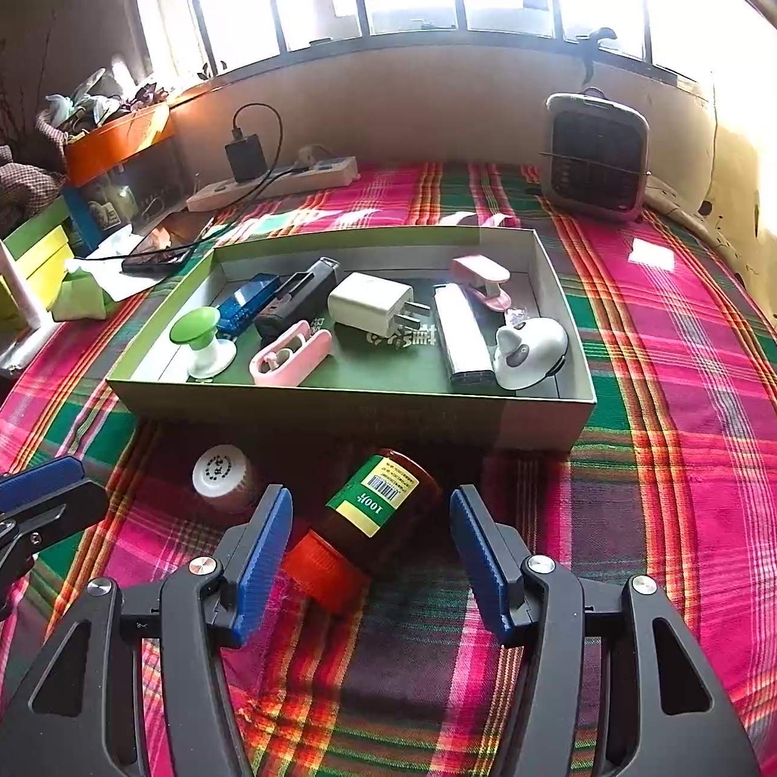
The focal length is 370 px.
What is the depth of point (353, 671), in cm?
10.5
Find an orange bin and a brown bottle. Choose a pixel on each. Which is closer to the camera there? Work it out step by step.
Orange bin: pixel (122, 138), depth ~ 37.7 cm
Brown bottle: pixel (375, 513), depth ~ 11.4 cm
Comparison: 11.4 < 37.7
Answer: brown bottle
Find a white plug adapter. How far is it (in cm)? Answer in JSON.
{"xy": [368, 303], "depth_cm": 19.9}
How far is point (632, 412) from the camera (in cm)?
15.4
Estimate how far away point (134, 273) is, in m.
0.315
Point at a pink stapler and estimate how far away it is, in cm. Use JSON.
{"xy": [295, 354], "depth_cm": 18.3}
